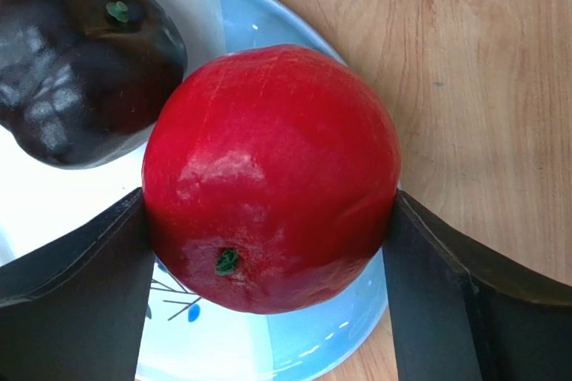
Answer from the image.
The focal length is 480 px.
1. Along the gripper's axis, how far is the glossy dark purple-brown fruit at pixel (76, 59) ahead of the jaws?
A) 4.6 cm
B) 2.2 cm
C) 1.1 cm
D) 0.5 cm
B
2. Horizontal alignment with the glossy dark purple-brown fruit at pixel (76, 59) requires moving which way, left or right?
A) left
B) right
A
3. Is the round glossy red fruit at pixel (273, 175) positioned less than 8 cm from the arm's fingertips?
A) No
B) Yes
B
